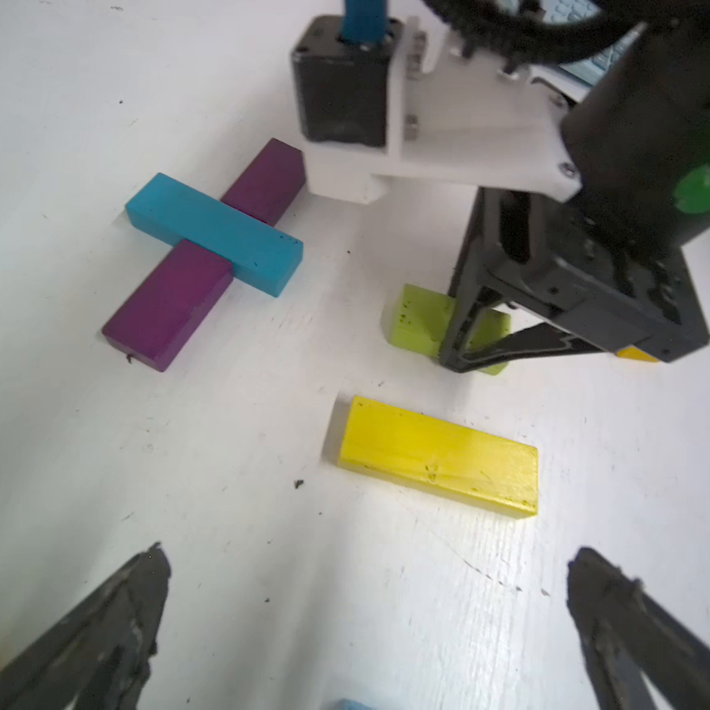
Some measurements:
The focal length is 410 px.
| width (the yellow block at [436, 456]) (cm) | 3 |
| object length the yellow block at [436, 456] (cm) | 9 |
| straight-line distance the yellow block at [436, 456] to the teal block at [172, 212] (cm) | 18 |
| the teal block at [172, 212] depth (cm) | 22 |
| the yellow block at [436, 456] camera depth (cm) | 18 |
